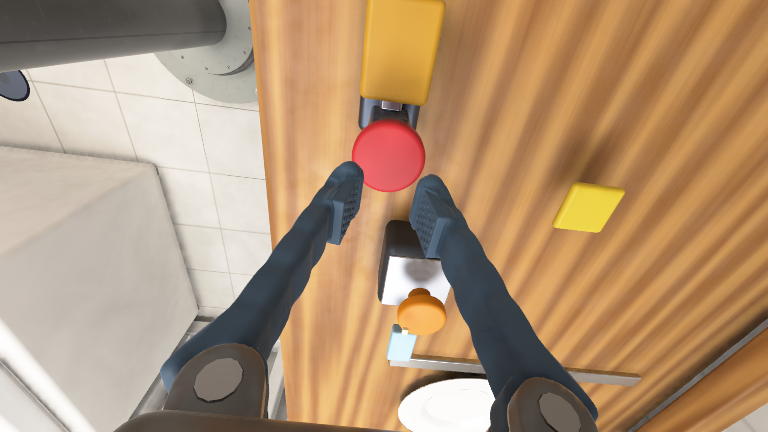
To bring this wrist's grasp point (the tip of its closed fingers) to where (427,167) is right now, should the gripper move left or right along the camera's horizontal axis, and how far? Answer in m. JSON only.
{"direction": "right", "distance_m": 0.049}

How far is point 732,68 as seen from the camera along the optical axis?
0.960ft

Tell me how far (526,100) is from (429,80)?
0.142 m

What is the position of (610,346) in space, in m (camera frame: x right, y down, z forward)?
(0.398, 0.230, 0.531)

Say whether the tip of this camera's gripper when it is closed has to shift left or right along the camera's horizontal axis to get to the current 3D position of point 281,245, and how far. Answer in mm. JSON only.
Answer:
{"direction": "left", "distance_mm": 38}

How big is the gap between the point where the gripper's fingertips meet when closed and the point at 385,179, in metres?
0.042

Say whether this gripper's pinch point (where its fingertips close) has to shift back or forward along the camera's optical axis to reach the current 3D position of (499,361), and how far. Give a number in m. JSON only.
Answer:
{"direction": "back", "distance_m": 0.084}

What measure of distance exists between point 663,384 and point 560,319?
12.76 inches

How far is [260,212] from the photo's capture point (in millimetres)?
1443

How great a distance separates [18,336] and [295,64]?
119.3 centimetres

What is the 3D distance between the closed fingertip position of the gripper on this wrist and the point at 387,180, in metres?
0.043

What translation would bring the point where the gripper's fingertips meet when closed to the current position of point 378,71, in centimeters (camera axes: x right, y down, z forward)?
(-0.6, -9.4, 4.7)

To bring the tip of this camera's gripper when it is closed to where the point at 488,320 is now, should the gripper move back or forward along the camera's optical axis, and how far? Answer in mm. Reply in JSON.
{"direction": "back", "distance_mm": 77}

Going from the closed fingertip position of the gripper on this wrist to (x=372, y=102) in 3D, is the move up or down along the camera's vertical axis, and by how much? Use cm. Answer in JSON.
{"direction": "up", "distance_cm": 9.6}

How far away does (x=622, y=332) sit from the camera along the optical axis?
510 millimetres

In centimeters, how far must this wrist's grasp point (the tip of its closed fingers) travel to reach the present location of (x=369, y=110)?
14.9

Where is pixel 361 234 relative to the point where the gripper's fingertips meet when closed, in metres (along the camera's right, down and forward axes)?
(-0.032, 0.038, 0.229)

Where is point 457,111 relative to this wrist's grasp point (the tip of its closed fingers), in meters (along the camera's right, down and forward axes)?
(0.075, -0.097, 0.141)

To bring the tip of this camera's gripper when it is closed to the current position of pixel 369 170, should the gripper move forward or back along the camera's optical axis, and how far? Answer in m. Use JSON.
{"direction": "forward", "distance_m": 0.037}

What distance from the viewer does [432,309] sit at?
0.307 metres
